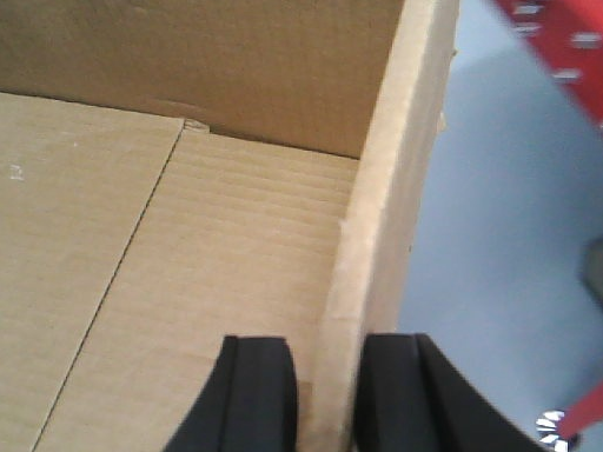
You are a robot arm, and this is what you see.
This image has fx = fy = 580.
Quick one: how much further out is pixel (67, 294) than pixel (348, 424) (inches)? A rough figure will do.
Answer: 9 inches.
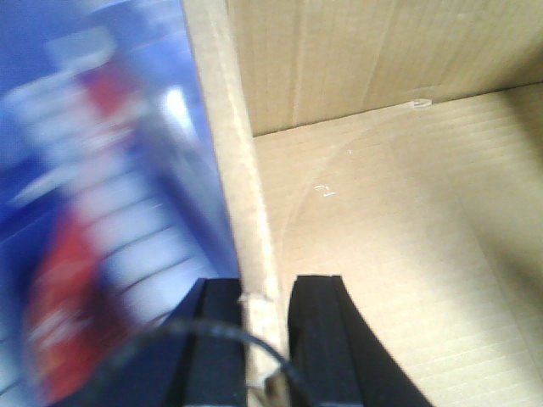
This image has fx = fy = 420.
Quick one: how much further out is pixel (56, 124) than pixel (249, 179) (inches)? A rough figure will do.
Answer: 12 inches.
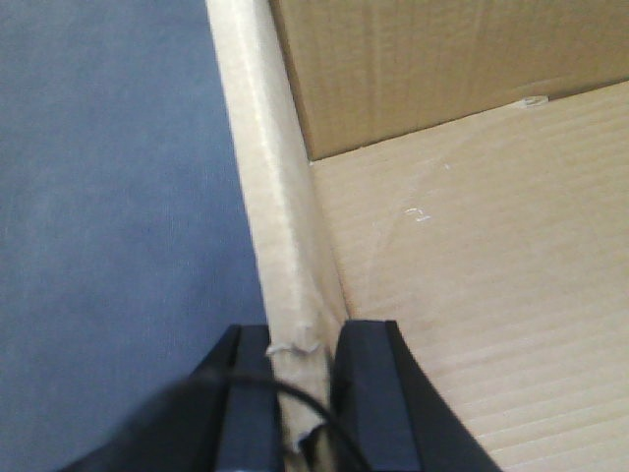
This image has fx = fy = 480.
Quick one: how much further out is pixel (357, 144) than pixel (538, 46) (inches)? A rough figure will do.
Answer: 2 inches.
